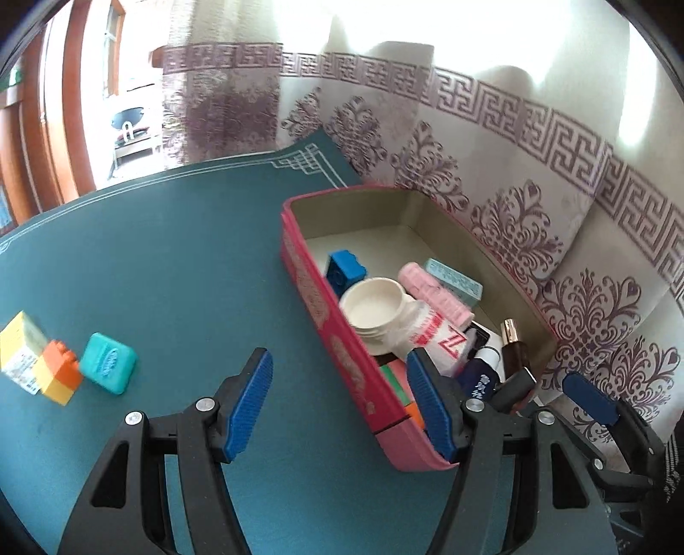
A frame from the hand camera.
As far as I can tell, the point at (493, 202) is 8.7 in from the camera.
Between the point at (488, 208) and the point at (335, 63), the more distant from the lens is the point at (335, 63).
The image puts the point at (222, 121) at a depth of 13.8 in.
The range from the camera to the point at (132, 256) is 8.7 in.
